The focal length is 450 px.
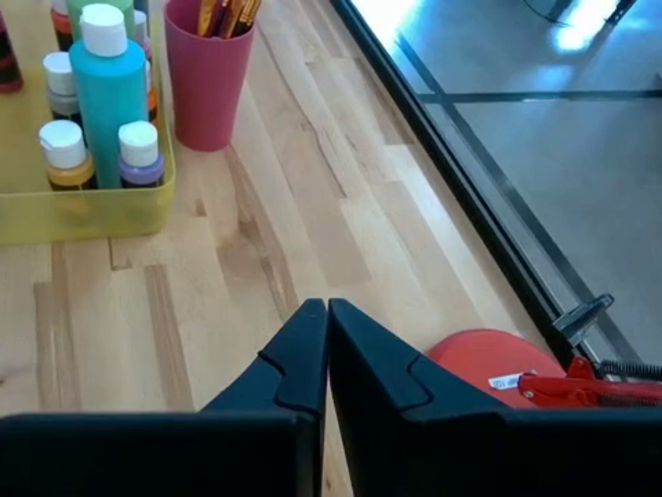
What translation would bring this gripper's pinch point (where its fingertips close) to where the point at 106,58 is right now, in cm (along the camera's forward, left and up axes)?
(17.4, 15.0, 14.3)

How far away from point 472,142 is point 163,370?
1.958 meters

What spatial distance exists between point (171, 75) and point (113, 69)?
109 mm

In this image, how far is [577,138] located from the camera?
7.506 feet

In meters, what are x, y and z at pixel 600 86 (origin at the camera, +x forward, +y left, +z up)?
(2.663, -1.525, 0.921)

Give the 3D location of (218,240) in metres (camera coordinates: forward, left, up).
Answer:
(0.394, 0.101, 0.007)

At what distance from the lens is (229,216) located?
1.352 ft

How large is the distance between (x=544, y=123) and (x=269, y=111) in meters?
2.145

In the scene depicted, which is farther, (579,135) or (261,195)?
(579,135)

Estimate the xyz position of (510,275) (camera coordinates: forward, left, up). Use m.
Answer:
(0.455, -0.175, -0.026)

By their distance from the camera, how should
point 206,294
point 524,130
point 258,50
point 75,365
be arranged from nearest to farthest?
point 75,365 → point 206,294 → point 258,50 → point 524,130

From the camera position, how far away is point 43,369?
0.971ft

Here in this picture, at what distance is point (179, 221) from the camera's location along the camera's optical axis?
1.294 feet

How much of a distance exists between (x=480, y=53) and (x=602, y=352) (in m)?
1.732

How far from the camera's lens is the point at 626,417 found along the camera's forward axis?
0.125 ft

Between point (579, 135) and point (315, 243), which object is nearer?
point (315, 243)

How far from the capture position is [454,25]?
265.6 centimetres

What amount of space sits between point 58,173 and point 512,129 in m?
2.222

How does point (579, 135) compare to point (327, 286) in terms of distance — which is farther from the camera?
point (579, 135)

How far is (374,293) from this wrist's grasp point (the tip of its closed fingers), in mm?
300

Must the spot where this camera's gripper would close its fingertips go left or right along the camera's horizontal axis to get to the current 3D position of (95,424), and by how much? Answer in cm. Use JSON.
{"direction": "left", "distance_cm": 2.0}

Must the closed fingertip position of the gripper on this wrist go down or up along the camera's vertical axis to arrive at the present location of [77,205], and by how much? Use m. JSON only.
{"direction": "up", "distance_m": 0.049}

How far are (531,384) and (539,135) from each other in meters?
2.169

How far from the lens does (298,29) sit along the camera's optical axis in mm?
626

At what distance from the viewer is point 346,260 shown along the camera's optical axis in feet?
1.379

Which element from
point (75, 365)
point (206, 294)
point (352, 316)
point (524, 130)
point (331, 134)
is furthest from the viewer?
point (524, 130)

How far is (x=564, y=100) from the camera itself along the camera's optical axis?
8.109ft
